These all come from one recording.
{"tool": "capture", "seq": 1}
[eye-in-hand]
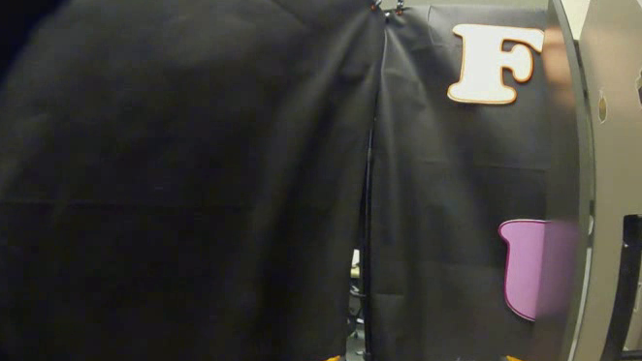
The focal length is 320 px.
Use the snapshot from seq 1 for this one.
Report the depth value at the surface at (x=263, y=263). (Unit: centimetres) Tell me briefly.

Maybe 50.3 centimetres.

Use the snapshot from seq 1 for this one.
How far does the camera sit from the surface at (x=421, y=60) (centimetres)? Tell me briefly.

78.9 centimetres from the camera.

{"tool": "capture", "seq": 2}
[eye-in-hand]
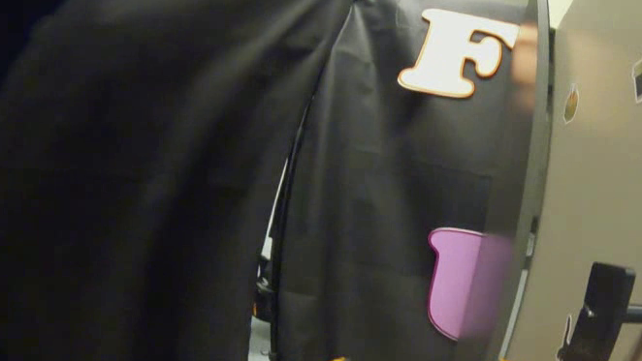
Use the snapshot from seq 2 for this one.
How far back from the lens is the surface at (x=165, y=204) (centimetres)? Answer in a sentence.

I'd estimate 43.5 centimetres.

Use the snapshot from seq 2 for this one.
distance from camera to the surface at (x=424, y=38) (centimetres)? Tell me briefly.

Somewhere near 67.1 centimetres.

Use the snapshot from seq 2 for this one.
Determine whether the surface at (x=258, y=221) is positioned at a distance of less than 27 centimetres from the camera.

nope

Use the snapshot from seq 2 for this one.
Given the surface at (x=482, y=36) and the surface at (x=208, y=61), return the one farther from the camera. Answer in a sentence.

The more distant is the surface at (x=482, y=36).

